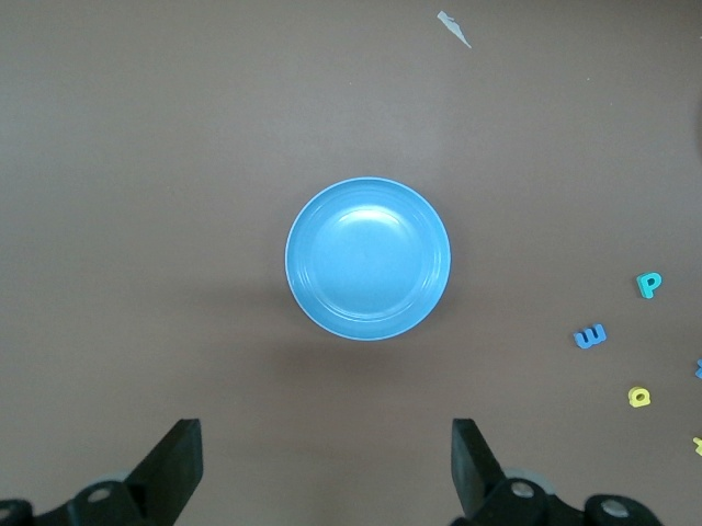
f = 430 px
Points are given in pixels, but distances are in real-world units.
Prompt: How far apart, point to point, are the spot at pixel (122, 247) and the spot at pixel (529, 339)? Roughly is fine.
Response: about 53cm

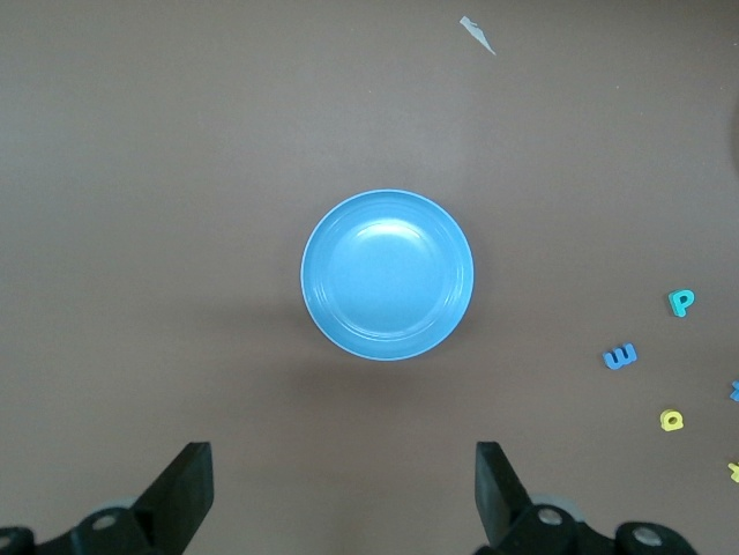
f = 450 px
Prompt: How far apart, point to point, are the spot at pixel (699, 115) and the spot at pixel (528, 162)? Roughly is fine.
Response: about 21cm

